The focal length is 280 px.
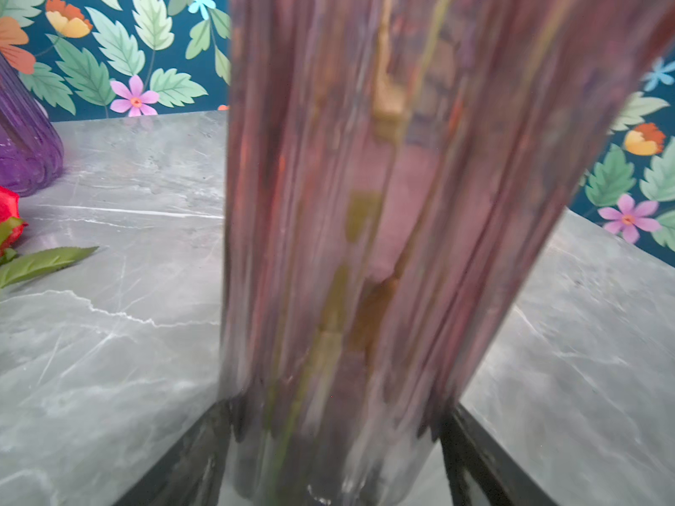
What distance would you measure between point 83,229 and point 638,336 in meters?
0.467

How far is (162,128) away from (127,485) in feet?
1.257

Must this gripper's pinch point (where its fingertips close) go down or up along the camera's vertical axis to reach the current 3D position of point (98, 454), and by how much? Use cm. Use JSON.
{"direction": "down", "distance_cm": 3.8}

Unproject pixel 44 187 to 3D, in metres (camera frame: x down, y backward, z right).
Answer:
(-0.055, -0.256, -0.264)

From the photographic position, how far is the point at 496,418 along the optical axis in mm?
170

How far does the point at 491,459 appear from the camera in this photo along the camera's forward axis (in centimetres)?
6.6

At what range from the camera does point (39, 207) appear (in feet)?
0.800

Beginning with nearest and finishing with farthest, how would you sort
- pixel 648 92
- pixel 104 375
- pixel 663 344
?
pixel 104 375
pixel 663 344
pixel 648 92

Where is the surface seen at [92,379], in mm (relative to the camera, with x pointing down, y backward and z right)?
(66, -156, -136)

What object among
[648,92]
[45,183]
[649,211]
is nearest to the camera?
[45,183]

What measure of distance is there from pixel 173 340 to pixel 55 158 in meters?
0.213

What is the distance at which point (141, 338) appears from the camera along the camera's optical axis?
0.577ft

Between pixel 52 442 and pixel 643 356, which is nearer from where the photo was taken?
pixel 52 442

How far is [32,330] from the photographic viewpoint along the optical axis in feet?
0.559

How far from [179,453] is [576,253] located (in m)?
0.386

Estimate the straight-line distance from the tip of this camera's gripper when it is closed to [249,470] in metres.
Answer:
0.040

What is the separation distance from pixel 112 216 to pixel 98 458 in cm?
18.7

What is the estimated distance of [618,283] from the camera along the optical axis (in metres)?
0.279

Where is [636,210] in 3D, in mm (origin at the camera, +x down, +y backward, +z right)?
(-54, -385, 410)

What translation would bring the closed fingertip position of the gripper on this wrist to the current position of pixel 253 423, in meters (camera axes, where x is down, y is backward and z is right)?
(0.006, -0.008, -0.030)

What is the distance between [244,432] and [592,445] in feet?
0.678

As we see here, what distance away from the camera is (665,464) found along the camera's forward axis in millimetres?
165

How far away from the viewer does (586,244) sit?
0.319 metres

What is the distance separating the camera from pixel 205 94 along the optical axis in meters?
0.455

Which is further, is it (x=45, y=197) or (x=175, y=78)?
(x=175, y=78)

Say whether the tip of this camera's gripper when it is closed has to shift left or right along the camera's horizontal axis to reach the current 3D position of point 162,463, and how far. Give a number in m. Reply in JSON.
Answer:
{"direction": "left", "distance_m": 0.037}

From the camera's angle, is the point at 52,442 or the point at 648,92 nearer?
the point at 52,442
